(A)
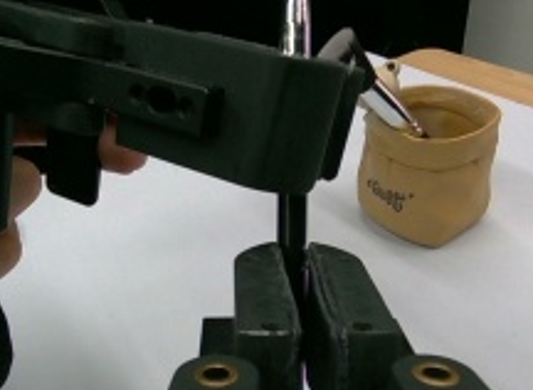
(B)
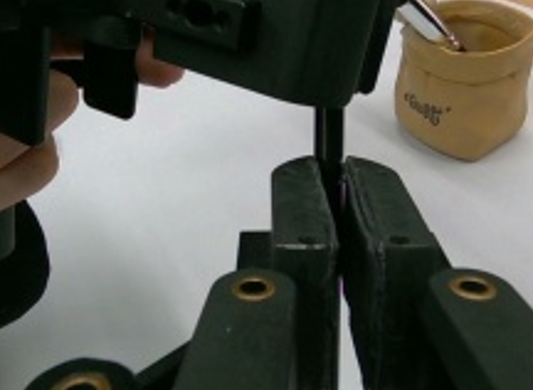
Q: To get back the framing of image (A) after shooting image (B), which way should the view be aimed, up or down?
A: Up.
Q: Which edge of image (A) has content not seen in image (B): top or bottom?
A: Top.
